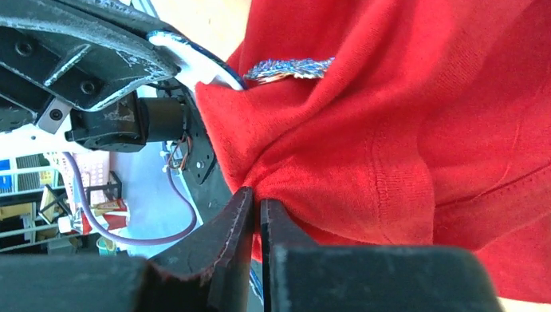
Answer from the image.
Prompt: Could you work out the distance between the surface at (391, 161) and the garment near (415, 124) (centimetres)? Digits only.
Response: 2

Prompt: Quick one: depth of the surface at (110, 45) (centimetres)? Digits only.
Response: 12

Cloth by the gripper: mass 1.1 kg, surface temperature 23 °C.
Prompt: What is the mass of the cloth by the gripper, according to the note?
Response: The cloth's mass is given as 1.1 kg.

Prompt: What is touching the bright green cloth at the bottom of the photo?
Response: The cloth is red, not green, and the dark gripper fingers are touching it.

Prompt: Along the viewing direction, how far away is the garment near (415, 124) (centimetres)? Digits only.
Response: 14

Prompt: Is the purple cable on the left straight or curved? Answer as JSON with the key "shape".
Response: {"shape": "curved"}

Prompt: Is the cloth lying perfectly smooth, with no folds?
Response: No, it's wrinkled.

